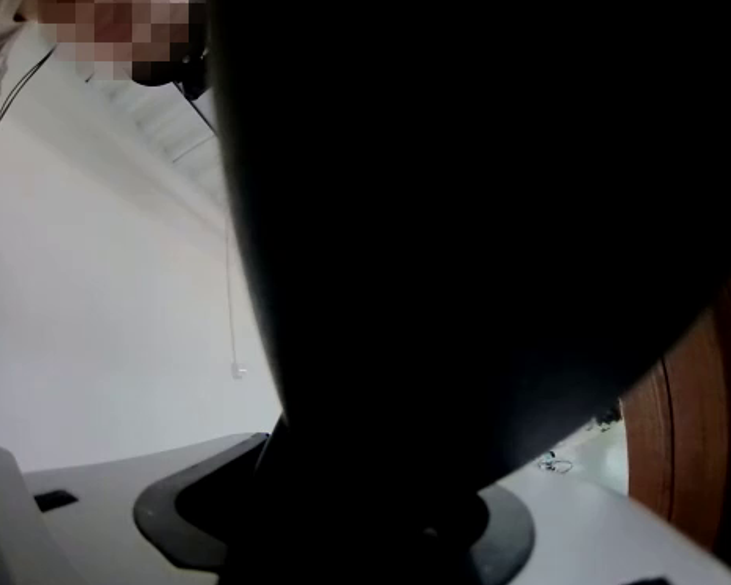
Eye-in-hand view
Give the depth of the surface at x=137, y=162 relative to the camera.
87.2 centimeters

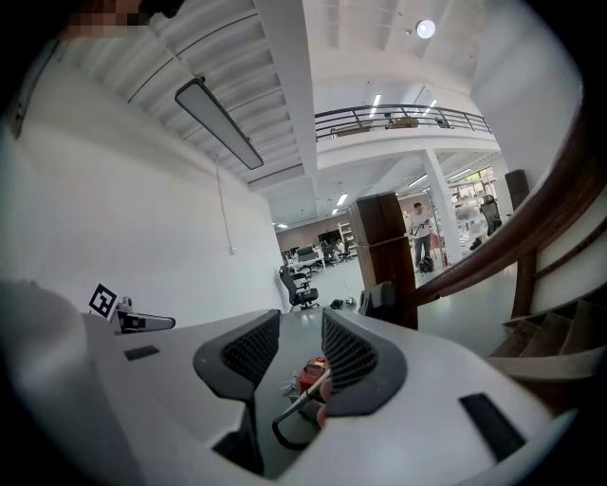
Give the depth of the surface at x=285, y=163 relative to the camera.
236.3 centimeters

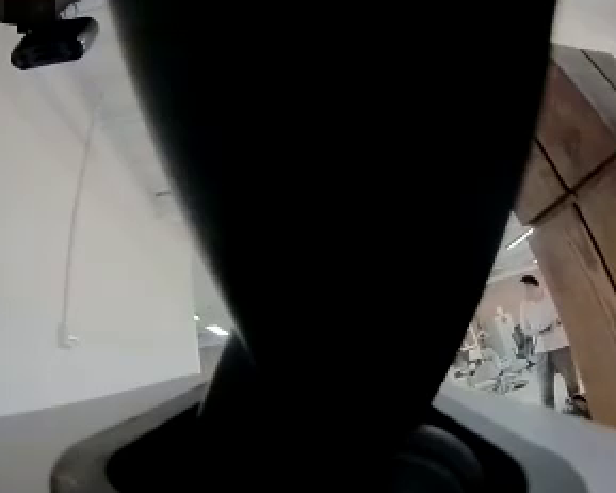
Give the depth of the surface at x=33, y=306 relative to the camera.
99.4 centimeters

